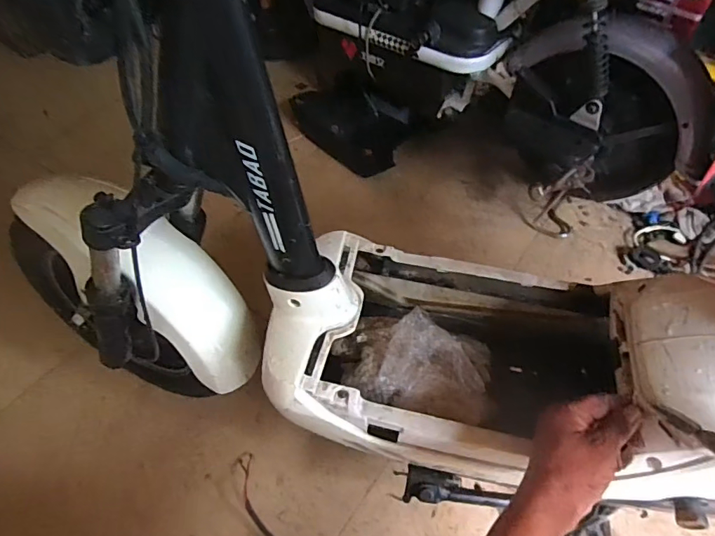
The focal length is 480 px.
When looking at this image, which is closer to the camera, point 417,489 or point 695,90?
point 417,489

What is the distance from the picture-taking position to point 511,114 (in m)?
1.015

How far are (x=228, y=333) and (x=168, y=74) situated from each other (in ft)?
1.257

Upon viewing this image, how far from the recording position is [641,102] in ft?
2.983

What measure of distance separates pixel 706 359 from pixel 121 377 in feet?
2.867

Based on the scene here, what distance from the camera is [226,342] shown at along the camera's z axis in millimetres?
654

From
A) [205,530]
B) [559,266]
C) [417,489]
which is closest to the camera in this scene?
[417,489]

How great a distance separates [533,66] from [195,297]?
30.41 inches

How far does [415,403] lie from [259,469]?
33.4cm

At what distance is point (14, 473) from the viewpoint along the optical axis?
2.525ft

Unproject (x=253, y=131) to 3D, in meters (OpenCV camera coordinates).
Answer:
(-0.085, -0.112, 0.392)

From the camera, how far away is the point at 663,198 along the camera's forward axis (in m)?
1.135

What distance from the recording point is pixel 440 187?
1.211 m

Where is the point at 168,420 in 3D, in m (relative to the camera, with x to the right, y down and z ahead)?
(-0.325, 0.263, 0.822)

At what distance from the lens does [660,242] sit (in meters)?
1.079

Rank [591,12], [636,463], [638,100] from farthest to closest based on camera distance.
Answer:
[638,100] → [591,12] → [636,463]

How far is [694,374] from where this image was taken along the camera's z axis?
0.466m

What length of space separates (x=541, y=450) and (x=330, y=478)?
446 millimetres

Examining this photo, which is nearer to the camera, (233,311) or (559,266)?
(233,311)

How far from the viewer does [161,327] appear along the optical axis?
23.29 inches

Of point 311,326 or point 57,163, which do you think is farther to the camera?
point 57,163

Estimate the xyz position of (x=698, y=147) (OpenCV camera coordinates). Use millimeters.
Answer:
(617, -218, 865)

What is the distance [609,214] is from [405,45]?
0.633 metres
